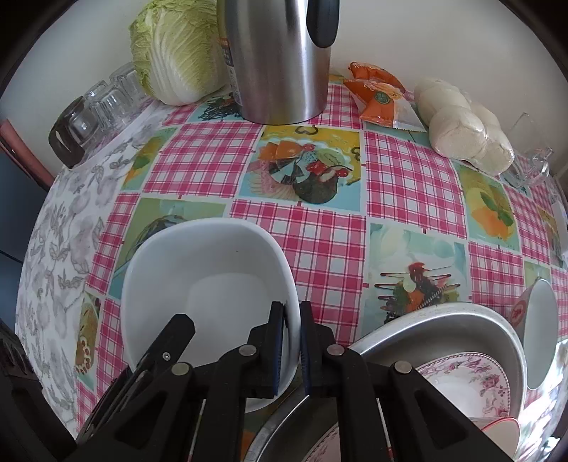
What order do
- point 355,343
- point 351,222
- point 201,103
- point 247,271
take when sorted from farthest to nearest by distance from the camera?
point 201,103, point 351,222, point 247,271, point 355,343

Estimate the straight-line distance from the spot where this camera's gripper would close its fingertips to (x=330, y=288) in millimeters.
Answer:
50

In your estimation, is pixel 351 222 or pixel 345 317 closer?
pixel 345 317

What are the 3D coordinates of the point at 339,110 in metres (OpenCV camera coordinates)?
(0.069, -0.190, 0.246)

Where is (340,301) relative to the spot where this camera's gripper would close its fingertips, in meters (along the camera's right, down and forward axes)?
(0.040, 0.003, 0.034)

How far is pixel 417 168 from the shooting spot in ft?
0.664

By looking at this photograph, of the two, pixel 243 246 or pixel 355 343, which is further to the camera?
pixel 243 246

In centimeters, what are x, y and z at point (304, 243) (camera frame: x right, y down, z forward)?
(1.3, -0.6, 18.0)

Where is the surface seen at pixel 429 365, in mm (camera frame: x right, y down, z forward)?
(78, 64, 90)

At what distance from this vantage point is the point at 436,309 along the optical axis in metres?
0.099

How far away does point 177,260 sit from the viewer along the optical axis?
0.139 m

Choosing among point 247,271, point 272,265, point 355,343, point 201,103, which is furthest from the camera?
point 201,103

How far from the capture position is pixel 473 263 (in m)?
0.166

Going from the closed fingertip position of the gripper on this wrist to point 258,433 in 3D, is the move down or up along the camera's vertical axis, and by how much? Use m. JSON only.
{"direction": "down", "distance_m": 0.056}

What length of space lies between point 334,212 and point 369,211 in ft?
0.110

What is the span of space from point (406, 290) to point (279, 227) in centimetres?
12.2

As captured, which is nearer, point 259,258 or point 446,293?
point 259,258

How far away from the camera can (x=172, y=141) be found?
0.236m

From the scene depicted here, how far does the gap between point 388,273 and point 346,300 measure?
43 mm

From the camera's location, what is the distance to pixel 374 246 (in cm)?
17.6

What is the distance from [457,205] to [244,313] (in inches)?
9.65

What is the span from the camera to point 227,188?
20.2cm

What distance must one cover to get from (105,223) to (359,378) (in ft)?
0.977

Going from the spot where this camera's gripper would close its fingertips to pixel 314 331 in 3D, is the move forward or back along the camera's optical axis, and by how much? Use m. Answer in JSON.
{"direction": "back", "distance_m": 0.038}

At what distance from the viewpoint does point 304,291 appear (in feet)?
0.551

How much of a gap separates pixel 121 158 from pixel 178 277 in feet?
0.824

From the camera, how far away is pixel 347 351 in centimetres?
7.5
